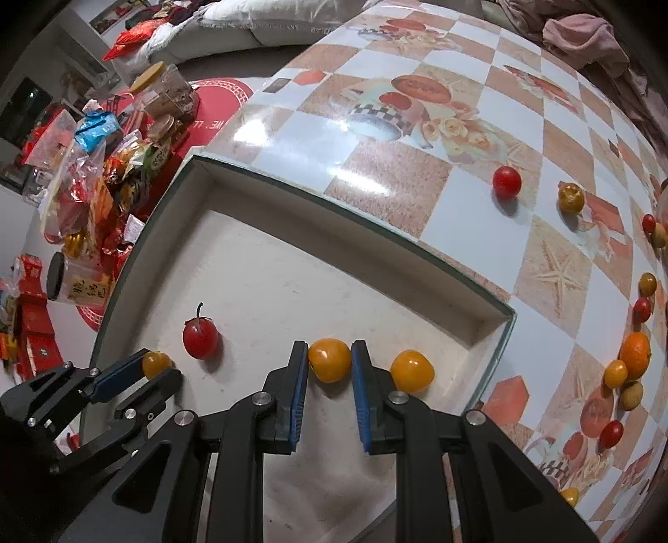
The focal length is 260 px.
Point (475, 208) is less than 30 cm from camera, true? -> yes
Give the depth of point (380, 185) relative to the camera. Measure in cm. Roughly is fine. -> ~15 cm
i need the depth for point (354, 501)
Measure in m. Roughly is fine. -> ~0.11 m
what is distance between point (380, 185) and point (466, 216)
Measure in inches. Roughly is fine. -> ~2 in
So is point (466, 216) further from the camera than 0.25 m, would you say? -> no
